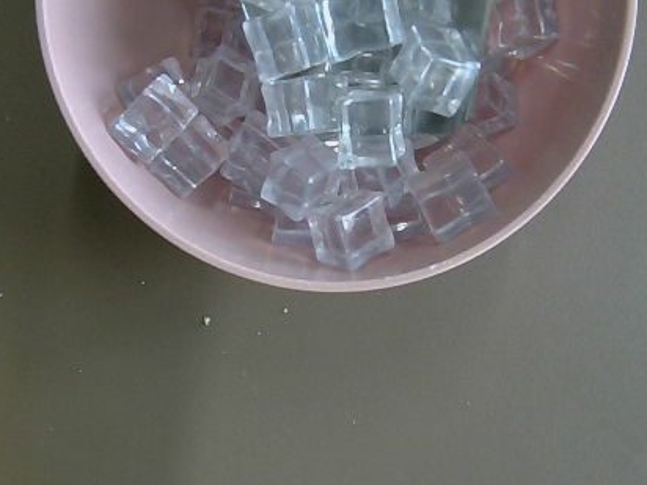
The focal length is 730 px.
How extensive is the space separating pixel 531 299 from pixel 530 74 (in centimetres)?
10.6

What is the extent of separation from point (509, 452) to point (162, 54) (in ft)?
0.792

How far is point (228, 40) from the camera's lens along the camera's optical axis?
291 millimetres

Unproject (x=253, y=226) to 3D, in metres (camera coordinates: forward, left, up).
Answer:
(0.293, 0.028, 0.006)

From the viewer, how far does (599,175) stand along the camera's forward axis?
0.344 metres

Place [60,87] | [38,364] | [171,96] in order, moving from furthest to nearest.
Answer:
[38,364] > [171,96] > [60,87]

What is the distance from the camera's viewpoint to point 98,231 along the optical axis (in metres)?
0.336

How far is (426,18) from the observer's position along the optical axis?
0.251 metres

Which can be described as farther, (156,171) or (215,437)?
(215,437)

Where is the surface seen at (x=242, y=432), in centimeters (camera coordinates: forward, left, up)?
(34.1, 3.8, -9.0)

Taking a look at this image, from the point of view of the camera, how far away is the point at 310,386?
342mm

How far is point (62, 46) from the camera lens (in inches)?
9.69

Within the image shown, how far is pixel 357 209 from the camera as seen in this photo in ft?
0.866

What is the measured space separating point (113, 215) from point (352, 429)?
0.151 meters

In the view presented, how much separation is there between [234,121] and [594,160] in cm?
17.1

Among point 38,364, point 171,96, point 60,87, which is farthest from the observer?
point 38,364

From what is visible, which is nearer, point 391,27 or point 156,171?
point 391,27

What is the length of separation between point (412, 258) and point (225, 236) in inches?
2.78

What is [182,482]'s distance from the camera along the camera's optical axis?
0.341 meters

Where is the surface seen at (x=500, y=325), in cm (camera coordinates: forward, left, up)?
(34.4, -8.2, -3.9)

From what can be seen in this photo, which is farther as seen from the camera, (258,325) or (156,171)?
(258,325)

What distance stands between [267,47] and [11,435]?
222 mm

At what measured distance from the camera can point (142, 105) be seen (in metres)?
0.267
